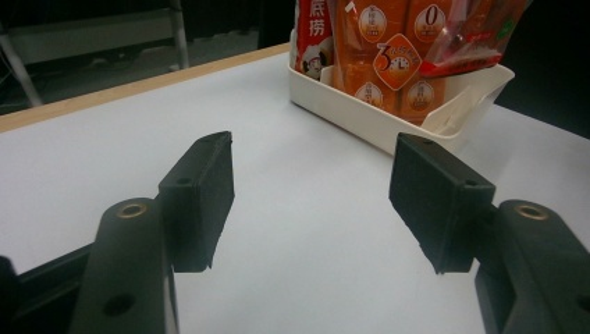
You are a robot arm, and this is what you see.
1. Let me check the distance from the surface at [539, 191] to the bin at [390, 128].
Approx. 0.176 m
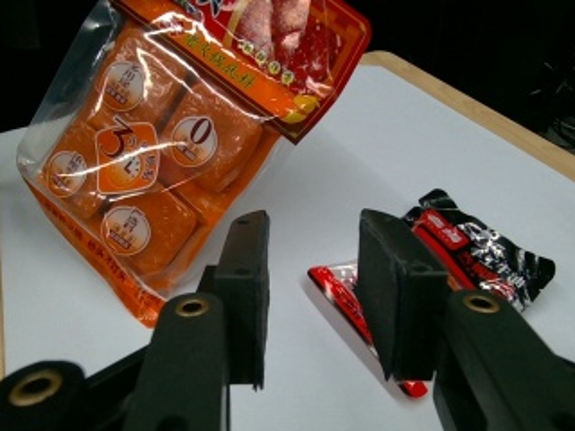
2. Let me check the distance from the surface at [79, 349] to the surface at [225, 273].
Approx. 0.240 m
